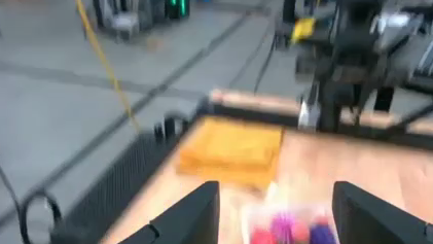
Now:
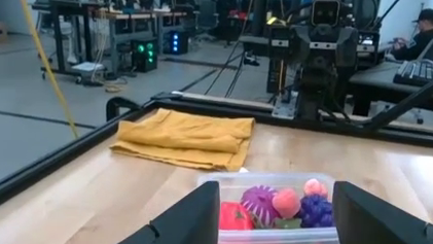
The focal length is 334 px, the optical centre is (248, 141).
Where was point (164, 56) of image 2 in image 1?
[196, 1]
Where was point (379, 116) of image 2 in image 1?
[389, 126]
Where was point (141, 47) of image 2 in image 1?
[173, 0]
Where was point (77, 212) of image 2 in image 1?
hidden
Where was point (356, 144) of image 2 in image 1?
[367, 152]
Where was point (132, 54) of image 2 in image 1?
[164, 5]
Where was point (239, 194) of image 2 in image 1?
[270, 220]
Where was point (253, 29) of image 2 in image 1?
[284, 16]
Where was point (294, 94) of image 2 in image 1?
[318, 96]
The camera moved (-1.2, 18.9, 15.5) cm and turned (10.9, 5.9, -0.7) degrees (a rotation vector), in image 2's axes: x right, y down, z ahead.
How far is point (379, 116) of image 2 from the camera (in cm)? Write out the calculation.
In image 1: (389, 126)
Lens distortion: small
Without the rotation = (389, 126) rotated by (-10.9, -5.9, 0.7) degrees = (351, 191)
Parallax in y = 191 - 116 = 75 px
Pixels from centre = 191 - 141 = 50 px
Depth = (focal length * move down - pixels from centre * move ahead) / parallax = (334 * 18.9 - 50 * 15.5) / 75 = (6312.6 - 775) / 75 = 5537.6 / 75 = 73.8 cm
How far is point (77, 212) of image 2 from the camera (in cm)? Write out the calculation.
In image 1: hidden, so can't triangulate
Depth: about 39.8 cm
